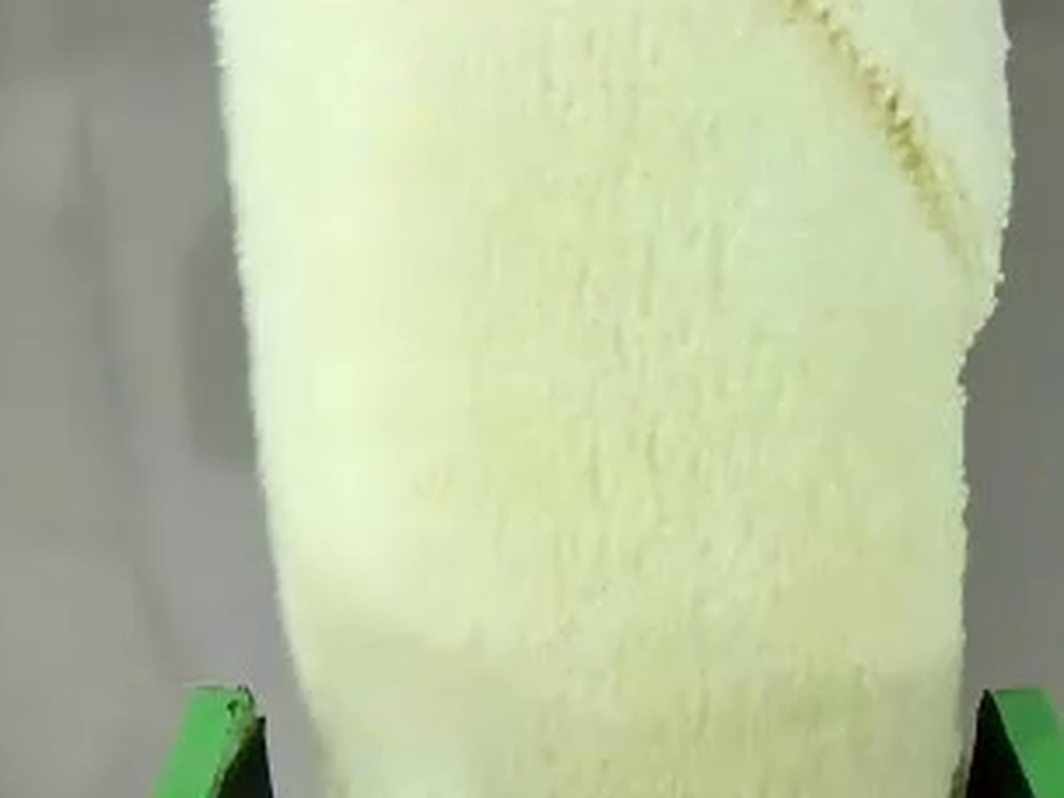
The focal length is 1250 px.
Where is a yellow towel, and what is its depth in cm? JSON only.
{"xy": [621, 141], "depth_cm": 8.6}
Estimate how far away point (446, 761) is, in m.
0.10
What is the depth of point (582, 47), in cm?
8.4
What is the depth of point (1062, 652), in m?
0.17
